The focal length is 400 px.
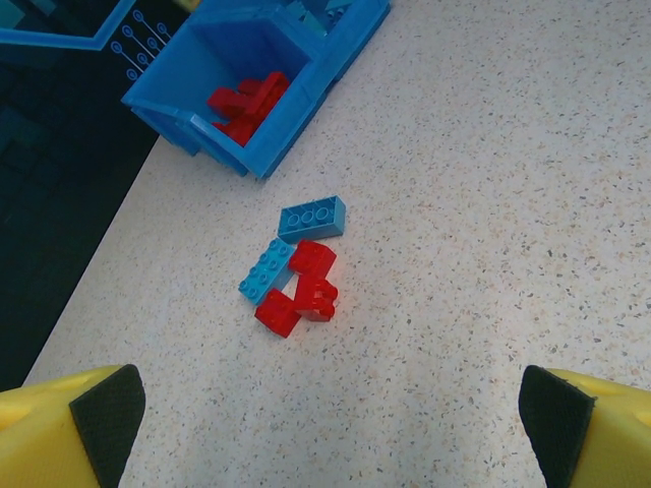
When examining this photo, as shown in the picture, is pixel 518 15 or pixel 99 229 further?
pixel 99 229

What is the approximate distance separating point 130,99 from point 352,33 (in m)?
0.30

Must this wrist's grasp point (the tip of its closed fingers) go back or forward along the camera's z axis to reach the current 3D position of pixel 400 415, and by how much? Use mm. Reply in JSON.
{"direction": "forward", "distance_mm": 181}

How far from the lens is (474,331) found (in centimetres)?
27.6

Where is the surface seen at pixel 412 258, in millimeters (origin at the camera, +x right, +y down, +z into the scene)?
(72, 13, 327)

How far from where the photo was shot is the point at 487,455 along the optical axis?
9.38 inches

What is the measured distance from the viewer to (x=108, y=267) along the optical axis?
55.9 cm

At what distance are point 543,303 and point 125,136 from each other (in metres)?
0.64

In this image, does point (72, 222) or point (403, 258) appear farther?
point (72, 222)

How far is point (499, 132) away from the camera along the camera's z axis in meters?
0.34

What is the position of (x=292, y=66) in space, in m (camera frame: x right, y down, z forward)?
(-0.040, -0.215, 0.479)

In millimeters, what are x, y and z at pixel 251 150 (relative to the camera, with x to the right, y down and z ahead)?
(-79, -99, 422)

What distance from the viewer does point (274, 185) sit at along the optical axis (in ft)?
1.52

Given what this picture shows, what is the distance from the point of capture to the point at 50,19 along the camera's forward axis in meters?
0.55

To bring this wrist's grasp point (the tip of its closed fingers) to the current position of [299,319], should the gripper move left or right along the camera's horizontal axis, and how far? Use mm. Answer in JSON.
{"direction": "left", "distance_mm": 24}

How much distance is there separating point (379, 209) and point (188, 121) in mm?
215

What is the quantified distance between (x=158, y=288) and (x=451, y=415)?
14.37 inches

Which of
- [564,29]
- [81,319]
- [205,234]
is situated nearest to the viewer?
[564,29]

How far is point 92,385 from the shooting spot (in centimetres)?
7.8

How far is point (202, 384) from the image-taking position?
373 millimetres

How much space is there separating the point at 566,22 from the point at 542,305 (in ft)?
0.91

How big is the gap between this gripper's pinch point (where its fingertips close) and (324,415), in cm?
22.9

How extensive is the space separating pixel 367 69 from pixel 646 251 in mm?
351

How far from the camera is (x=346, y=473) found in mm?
273

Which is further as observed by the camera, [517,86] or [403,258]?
[517,86]

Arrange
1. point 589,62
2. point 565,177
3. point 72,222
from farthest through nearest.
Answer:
1. point 72,222
2. point 589,62
3. point 565,177

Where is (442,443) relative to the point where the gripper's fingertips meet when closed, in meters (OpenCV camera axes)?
(0.074, 0.095, 0.160)
